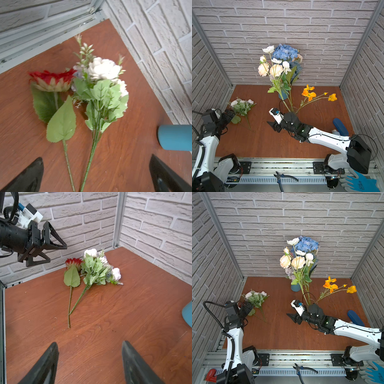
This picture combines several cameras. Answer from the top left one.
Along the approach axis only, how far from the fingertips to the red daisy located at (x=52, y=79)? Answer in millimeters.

That'd be 120 mm.

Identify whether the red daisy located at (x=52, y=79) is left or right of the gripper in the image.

Pretty sure it's left.

